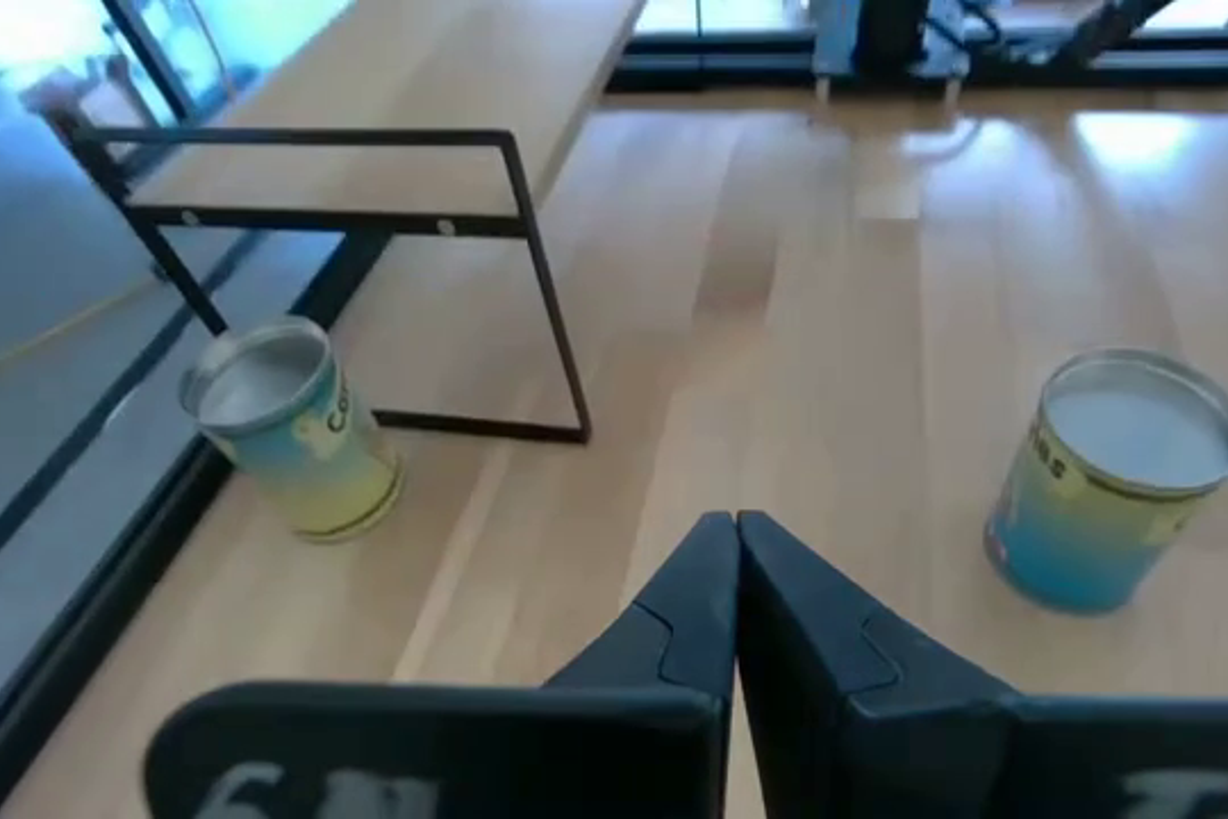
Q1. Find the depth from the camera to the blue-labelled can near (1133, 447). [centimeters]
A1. 26.2

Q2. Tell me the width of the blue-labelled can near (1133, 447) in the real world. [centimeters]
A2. 6.5

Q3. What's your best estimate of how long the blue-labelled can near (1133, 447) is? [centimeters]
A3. 11.0

